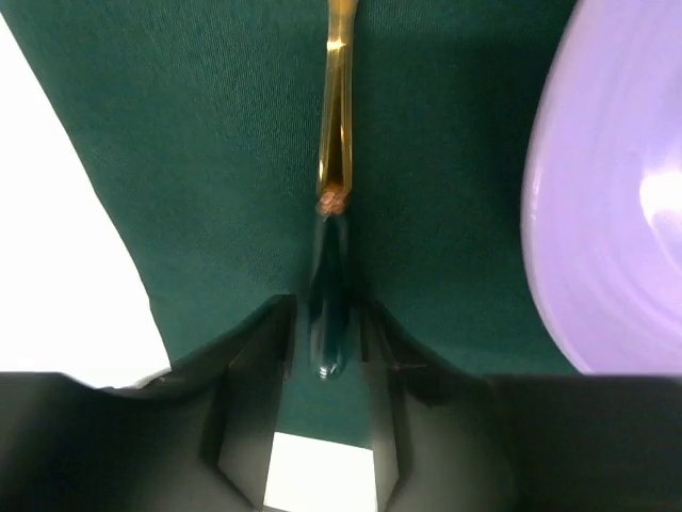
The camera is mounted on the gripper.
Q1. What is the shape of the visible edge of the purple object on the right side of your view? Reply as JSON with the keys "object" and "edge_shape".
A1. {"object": "purple object", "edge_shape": "curved"}

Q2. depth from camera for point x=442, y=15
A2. approx. 3 in

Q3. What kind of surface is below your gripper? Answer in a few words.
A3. Dark green cloth

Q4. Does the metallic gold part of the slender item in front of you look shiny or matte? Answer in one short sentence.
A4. It looks shiny, with bright highlights along it.

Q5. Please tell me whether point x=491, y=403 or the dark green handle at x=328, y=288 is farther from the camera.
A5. the dark green handle at x=328, y=288

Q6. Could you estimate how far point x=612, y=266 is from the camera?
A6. approx. 4 in

